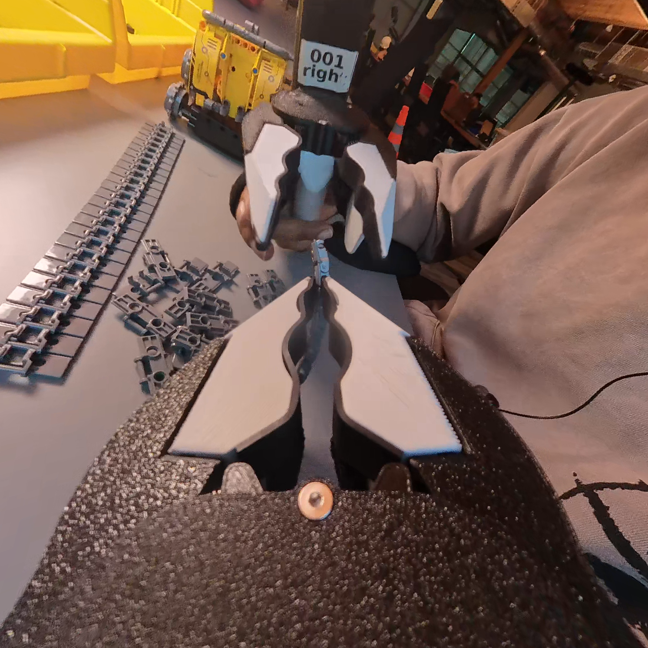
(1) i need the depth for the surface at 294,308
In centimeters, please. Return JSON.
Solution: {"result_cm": 11.1}
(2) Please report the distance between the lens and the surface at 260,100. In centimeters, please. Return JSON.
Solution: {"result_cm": 31.5}
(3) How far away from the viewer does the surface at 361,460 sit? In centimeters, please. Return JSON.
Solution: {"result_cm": 7.5}
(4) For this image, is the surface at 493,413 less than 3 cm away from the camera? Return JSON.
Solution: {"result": false}
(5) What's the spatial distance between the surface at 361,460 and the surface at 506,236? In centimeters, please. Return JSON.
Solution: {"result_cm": 30.3}
